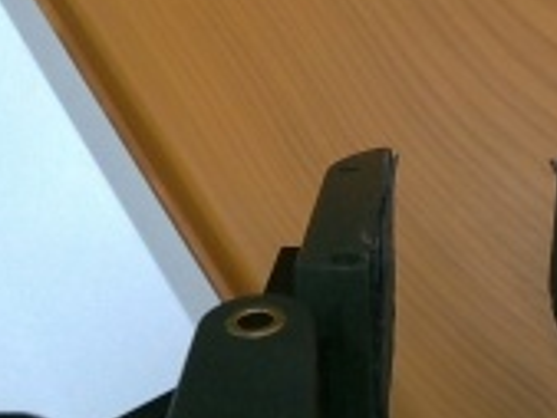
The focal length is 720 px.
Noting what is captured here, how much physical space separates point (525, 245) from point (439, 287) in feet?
0.07

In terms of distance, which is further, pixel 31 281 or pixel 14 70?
pixel 14 70

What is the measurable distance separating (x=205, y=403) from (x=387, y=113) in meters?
0.12

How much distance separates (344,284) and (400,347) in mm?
82

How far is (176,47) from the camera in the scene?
18.8 cm

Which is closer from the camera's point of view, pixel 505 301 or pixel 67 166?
pixel 505 301

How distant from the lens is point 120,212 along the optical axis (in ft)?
0.56

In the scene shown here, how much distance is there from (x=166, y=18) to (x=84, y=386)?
0.304ft

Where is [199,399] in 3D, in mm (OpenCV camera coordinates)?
(-6, 16, 64)

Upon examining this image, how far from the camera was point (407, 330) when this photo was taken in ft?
0.50

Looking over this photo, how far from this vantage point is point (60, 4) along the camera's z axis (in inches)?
7.69

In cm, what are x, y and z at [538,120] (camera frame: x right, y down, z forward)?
(6.4, -2.2, 16.8)

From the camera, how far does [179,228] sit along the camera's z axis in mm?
160

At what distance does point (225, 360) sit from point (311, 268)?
0.01 m

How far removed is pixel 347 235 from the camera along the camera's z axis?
0.08m

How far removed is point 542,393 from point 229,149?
0.09m

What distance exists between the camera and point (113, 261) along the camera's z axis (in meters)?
0.17

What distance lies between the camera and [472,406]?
146mm

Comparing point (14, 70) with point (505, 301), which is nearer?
point (505, 301)

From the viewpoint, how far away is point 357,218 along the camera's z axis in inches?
3.35

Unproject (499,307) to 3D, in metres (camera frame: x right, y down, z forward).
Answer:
(0.049, 0.022, 0.153)
